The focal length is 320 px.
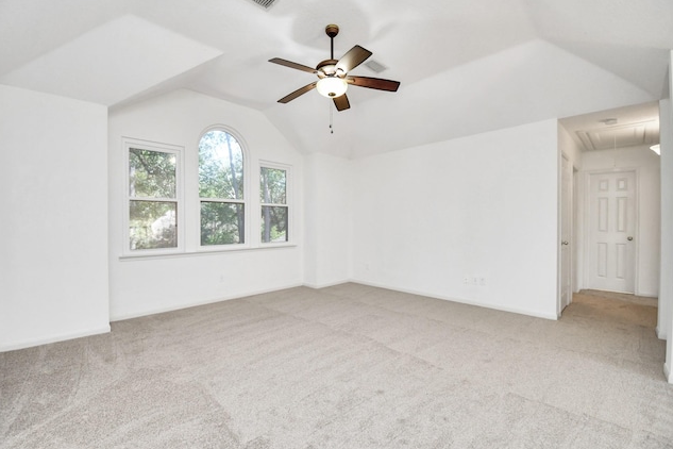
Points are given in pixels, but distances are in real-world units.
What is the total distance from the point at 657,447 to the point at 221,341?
132 inches

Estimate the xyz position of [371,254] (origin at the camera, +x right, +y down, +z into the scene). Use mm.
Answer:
(677, 584, 6122)

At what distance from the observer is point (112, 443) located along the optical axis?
1.77 m

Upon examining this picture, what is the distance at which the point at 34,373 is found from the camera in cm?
257

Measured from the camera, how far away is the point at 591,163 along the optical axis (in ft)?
18.1

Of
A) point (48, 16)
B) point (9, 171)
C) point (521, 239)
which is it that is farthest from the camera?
point (521, 239)

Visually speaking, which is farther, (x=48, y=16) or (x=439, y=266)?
(x=439, y=266)

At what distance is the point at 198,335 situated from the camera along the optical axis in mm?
3440

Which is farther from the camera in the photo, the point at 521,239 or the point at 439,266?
the point at 439,266

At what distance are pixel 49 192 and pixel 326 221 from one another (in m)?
3.99

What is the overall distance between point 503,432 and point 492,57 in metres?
3.56

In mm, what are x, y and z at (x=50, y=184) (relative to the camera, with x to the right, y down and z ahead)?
(-2921, -408, 3210)

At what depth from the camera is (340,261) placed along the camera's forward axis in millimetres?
6338

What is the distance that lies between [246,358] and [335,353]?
2.69 ft

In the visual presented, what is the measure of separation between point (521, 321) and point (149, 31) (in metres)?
5.11

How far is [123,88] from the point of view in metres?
3.36

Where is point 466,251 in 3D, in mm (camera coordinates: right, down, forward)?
(1969, 410, 4812)

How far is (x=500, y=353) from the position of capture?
2.98m

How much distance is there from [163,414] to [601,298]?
239 inches

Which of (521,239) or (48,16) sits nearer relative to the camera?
(48,16)

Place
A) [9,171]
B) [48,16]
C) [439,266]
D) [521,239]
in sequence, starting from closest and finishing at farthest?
[48,16] → [9,171] → [521,239] → [439,266]

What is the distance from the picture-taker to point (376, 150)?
588 centimetres

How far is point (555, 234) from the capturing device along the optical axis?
398cm
